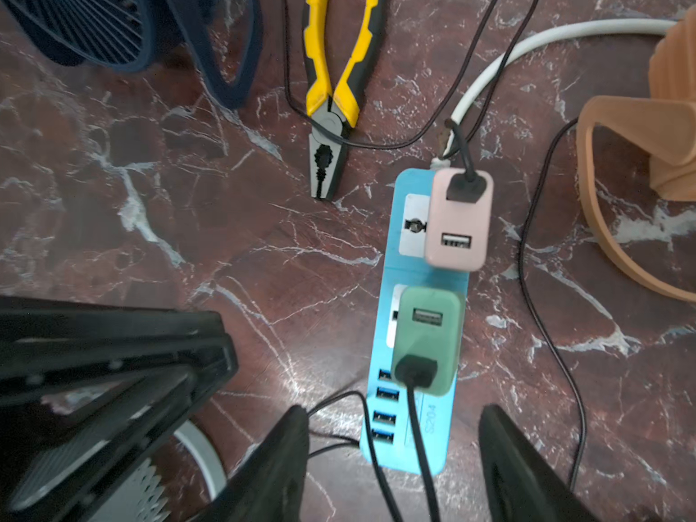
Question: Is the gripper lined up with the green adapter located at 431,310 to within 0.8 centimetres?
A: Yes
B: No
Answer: B: No

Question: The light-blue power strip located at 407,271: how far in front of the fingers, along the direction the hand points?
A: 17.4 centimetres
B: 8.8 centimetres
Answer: B: 8.8 centimetres

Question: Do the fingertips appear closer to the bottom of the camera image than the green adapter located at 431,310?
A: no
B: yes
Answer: B: yes

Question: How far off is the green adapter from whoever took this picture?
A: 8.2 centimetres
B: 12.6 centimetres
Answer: B: 12.6 centimetres

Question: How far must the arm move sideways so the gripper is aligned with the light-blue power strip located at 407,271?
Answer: Right 0.7 centimetres

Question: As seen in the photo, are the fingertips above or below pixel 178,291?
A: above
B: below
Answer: B: below

